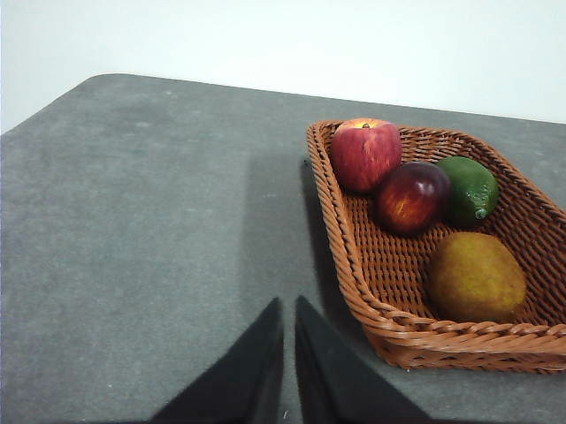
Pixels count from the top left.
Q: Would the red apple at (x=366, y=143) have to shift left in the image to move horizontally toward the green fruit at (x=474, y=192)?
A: no
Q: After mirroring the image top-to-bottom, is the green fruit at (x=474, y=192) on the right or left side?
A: right
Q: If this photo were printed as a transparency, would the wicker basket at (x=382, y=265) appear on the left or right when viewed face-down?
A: left
